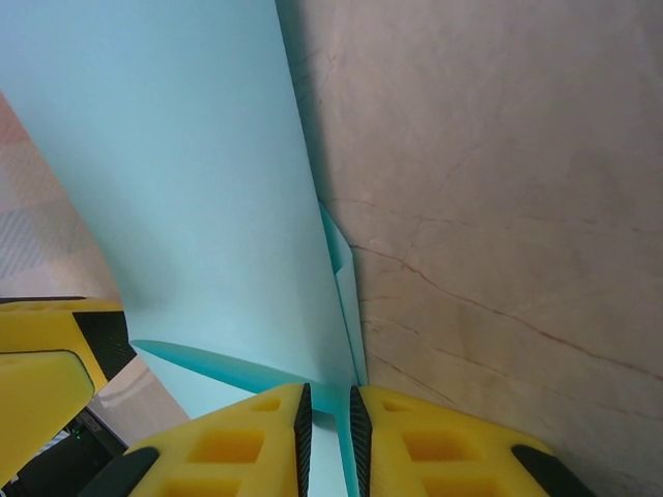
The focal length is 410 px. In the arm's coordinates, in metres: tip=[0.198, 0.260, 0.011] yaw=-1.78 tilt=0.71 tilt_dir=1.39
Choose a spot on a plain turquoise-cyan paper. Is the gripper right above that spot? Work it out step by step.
Plain turquoise-cyan paper: at (157, 106)
Spot straight below the gripper: (338, 398)
Error right in the picture ≈ -0.055 m
Error up in the picture ≈ 0.060 m
Picture right, in the arm's axes = (cos(yaw), sin(yaw)) = (cos(-1.78), sin(-1.78)) = (-0.208, -0.978)
Picture up, in the arm's axes = (-sin(yaw), cos(yaw)) = (0.978, -0.208)
Move = error right × picture right + error up × picture up = -0.055 × (-0.208, -0.978) + 0.060 × (0.978, -0.208) = (0.070, 0.041) m
Goal = tip + move = (0.198, 0.260) + (0.070, 0.041) = (0.268, 0.301) m
Length of the move = √(0.070² + 0.041²) = 0.081 m
Lined up (within 0.02 m)? 0.081 ≥ 0.02, so no
